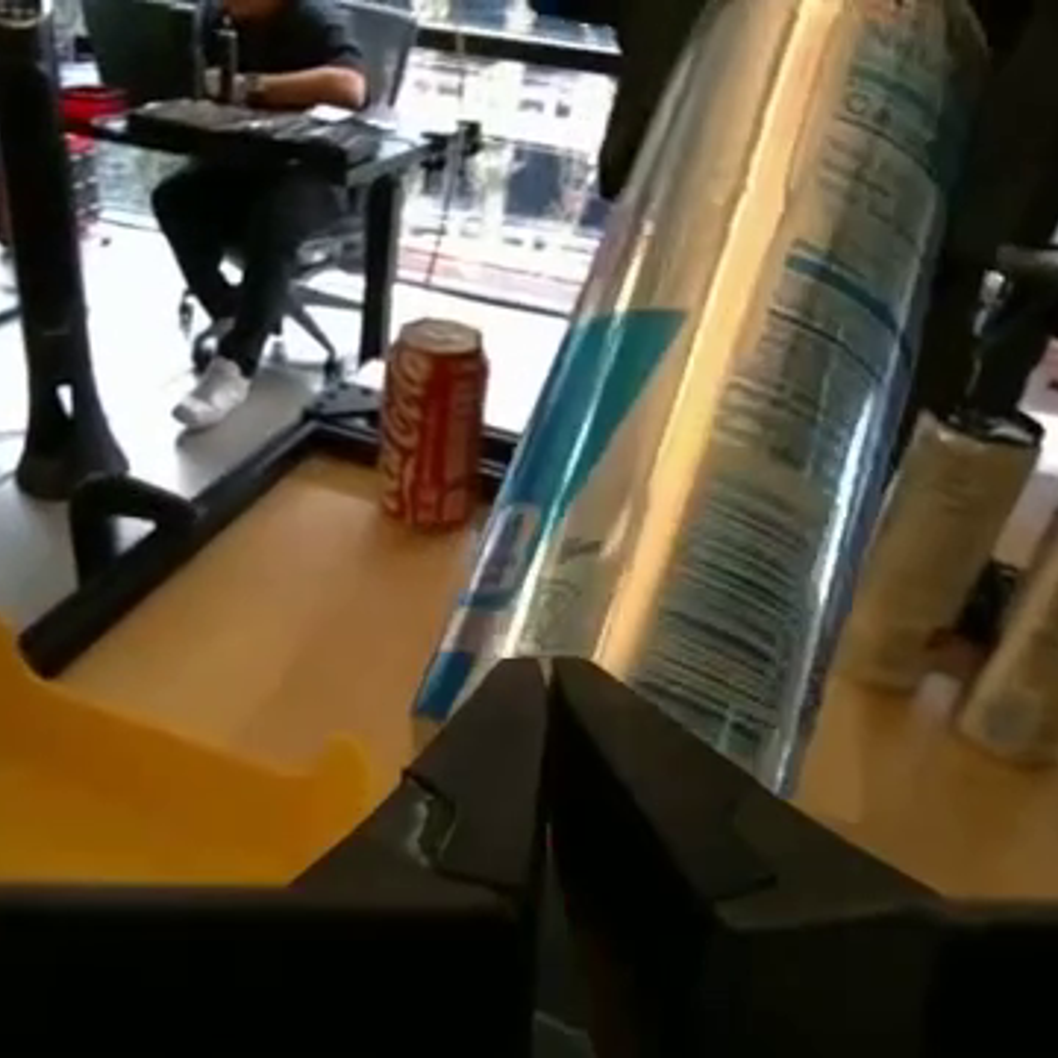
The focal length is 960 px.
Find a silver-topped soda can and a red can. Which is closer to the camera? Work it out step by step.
Silver-topped soda can: pixel (674, 539), depth ≈ 11.8 cm
Red can: pixel (433, 368), depth ≈ 56.5 cm
Compare the depths: 11.8 < 56.5
Closer to the camera: silver-topped soda can
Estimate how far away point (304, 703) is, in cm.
47.1
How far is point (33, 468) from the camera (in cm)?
221.1
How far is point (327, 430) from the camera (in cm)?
69.2
